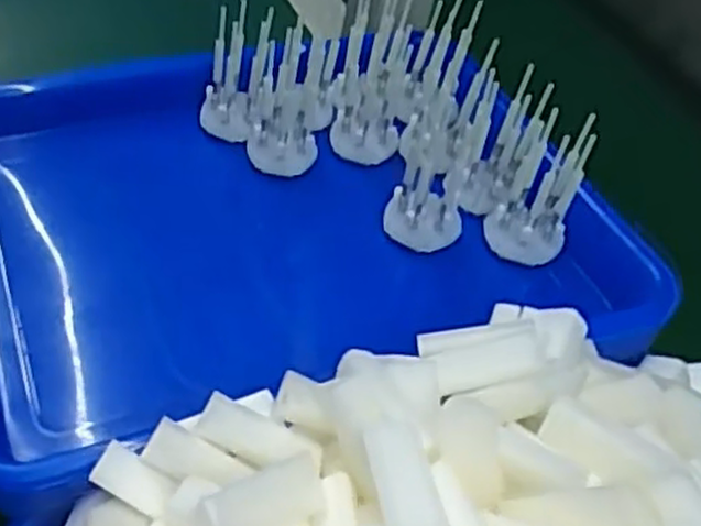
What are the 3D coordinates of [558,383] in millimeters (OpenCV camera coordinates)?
(76, 46, 335)

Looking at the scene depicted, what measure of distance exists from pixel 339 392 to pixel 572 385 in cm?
9.5

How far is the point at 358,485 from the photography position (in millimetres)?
288

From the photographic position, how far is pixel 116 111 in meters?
0.47

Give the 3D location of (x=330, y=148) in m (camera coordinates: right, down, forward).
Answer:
(-0.014, -0.067, 0.492)

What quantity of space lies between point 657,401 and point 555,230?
119 mm

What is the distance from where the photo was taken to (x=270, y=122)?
0.47 m

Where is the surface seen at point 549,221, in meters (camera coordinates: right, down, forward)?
(0.095, -0.020, 0.443)

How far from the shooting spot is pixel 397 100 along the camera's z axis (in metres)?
0.52

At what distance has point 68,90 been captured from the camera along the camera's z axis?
1.496 feet

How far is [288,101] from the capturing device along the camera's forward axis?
1.519 feet

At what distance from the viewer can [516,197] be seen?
1.480 ft

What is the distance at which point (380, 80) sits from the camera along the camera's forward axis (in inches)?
20.06

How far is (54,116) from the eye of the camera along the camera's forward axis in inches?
18.15

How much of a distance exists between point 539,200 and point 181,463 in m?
0.23
